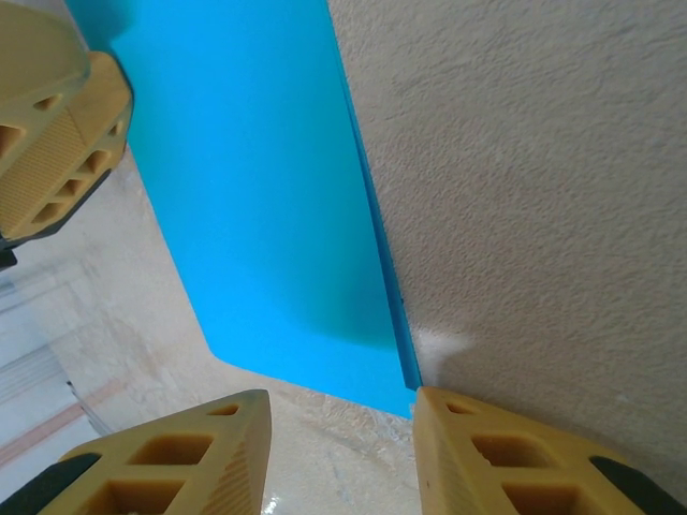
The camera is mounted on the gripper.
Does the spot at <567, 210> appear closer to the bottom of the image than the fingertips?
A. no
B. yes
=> A.
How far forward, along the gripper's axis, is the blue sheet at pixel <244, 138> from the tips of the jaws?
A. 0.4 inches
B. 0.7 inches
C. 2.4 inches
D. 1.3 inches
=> D.
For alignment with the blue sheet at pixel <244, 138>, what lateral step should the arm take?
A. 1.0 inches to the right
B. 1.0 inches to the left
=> B.
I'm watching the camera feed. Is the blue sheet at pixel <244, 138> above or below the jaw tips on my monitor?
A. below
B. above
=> B.
